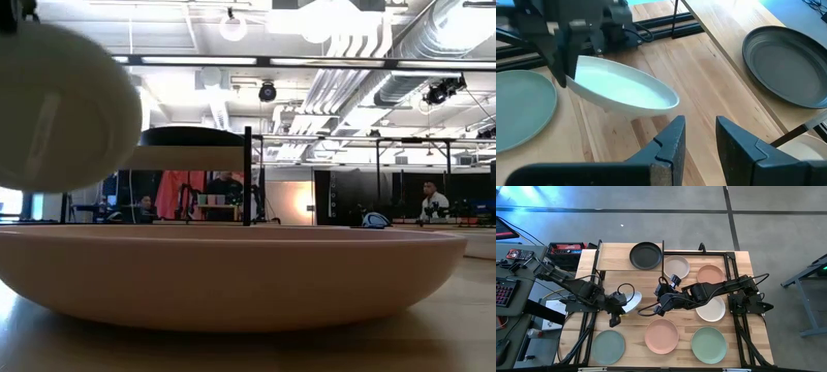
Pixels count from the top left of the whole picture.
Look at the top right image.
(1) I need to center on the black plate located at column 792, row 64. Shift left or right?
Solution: Looks like right.
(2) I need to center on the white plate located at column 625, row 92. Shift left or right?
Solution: Looks like left.
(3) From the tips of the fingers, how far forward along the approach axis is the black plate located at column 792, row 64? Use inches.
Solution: 10.8 in in the pointing direction.
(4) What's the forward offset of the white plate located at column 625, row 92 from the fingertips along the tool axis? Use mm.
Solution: 218 mm more.
